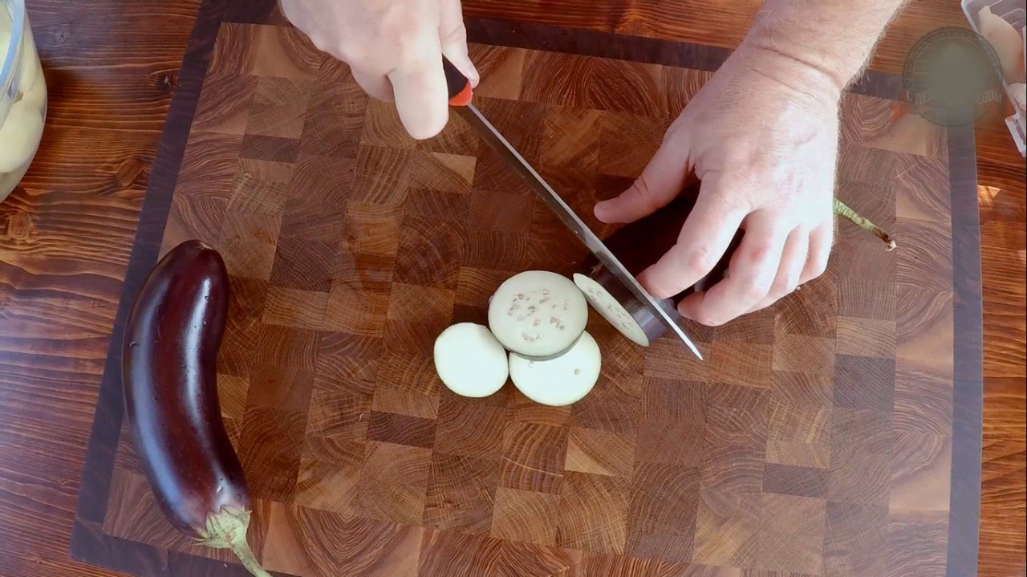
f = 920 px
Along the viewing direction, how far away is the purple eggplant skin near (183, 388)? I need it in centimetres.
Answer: Roughly 55.3 cm.
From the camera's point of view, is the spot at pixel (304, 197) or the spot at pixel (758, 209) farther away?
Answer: The spot at pixel (304, 197).
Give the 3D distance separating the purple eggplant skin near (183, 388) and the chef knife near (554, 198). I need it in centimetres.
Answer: Roughly 24.9 cm.
